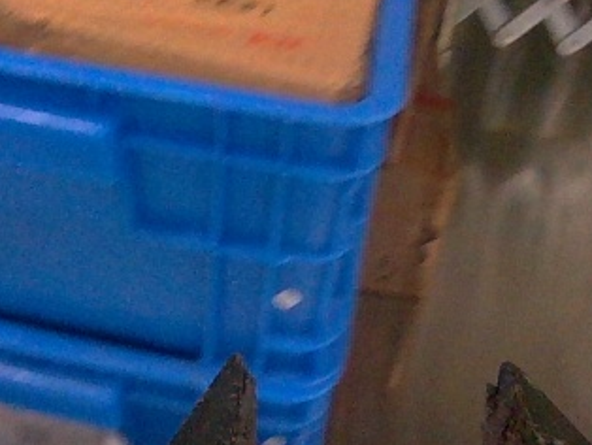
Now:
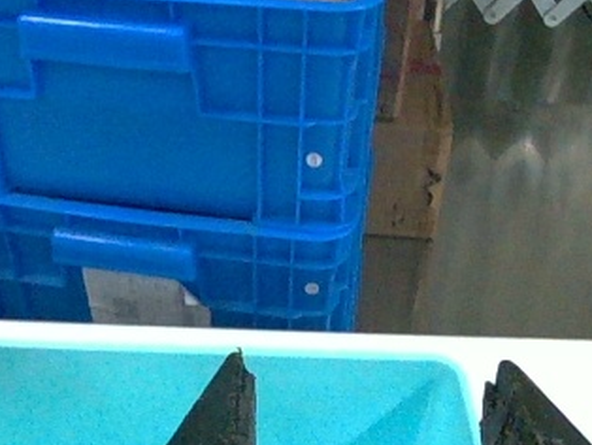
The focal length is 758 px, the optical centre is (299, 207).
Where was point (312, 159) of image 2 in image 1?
[285, 297]
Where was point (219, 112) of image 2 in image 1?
[159, 230]
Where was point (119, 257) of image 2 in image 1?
[19, 391]
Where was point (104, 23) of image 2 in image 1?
out of view
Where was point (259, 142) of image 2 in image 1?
[212, 273]
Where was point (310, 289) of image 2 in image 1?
out of view
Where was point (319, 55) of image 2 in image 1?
[304, 173]
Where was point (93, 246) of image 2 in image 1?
out of view
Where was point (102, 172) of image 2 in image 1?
[0, 283]
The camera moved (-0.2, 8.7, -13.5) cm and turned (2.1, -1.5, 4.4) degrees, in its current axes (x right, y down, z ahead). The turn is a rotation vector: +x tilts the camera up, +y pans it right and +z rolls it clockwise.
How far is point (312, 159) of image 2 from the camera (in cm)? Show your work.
Same point in image 1: (285, 297)
Lens distortion: small
Without the rotation = (285, 297) rotated by (-2.1, 1.5, -4.4) degrees = (313, 325)
Parallax in y = 325 − 159 = 166 px
Pixels from centre = 325 − 207 = 118 px
Depth = (focal length × move down − pixels from centre × move ahead) ÷ parallax = (758 × 8.7 − 118 × (-13.5)) ÷ 166 = (6594.6 − (-1593)) ÷ 166 = 8187.6 ÷ 166 = 49.3 cm
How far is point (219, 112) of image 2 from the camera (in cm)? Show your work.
Same point in image 1: (159, 230)
Lens distortion: small
Without the rotation = (159, 230) rotated by (-2.1, 1.5, -4.4) degrees = (182, 268)
Parallax in y = 268 − 112 = 156 px
Pixels from centre = 268 − 207 = 61 px
Depth = (focal length × move down − pixels from centre × move ahead) ÷ parallax = (758 × 8.7 − 61 × (-13.5)) ÷ 156 = (6594.6 − (-823.5)) ÷ 156 = 7418.1 ÷ 156 = 47.6 cm
